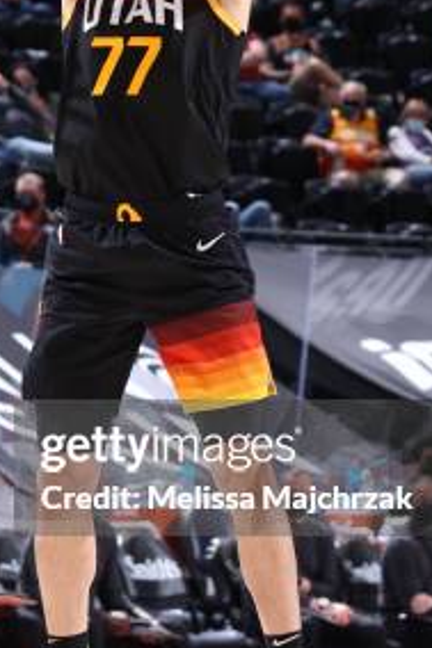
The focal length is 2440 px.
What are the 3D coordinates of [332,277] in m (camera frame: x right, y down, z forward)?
(0.65, -0.26, 13.69)

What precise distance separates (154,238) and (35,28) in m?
11.0

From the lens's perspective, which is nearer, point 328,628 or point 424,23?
point 328,628

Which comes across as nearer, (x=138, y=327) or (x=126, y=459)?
(x=138, y=327)

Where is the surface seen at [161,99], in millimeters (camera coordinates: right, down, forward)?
(-140, -575, 6232)

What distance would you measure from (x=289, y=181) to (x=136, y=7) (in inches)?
401

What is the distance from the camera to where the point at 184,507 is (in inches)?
520

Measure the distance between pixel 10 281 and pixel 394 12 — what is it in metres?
7.18

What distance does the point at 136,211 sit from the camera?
6295 mm

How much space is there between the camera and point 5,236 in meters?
12.9

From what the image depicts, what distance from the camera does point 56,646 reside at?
6469mm

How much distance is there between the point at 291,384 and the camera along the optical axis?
13328 mm

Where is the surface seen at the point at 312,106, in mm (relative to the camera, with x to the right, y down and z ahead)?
(677, -1538, 17213)

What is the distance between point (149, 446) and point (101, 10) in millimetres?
6559

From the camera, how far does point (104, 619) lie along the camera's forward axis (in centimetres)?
1275

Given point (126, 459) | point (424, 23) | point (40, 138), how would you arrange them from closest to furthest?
1. point (126, 459)
2. point (40, 138)
3. point (424, 23)

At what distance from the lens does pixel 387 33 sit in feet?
62.2

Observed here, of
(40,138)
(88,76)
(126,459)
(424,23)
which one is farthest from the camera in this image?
(424,23)

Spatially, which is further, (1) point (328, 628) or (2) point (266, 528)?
(1) point (328, 628)

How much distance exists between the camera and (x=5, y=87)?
15.6 meters

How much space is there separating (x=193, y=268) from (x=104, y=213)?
0.89 ft

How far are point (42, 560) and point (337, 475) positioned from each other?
7023mm

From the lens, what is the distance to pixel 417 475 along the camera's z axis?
1350cm
